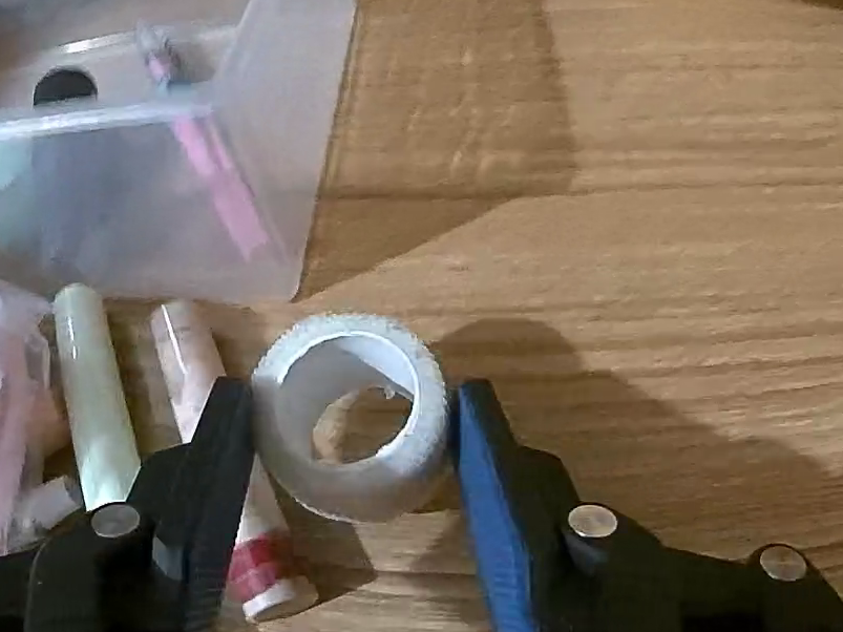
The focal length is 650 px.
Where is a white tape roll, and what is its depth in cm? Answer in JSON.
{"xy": [327, 359], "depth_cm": 12.4}
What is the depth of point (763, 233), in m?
0.157
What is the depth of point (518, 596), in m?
0.066
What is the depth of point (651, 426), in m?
0.132
